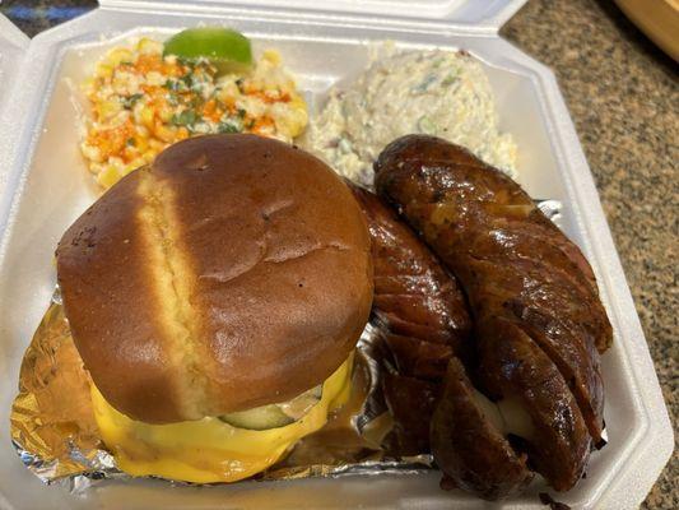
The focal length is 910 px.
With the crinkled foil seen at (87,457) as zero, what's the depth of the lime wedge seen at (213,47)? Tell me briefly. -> That's about 10.3 centimeters.
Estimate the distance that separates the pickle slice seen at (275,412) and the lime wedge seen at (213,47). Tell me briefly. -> About 19.9 centimeters, straight-line.
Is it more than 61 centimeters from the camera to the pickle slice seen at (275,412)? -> no
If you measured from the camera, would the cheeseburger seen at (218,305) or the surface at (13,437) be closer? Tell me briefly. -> The cheeseburger seen at (218,305) is closer to the camera.
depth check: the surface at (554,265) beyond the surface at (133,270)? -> yes
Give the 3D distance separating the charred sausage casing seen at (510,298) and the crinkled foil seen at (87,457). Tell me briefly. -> I get 16.9 centimeters.
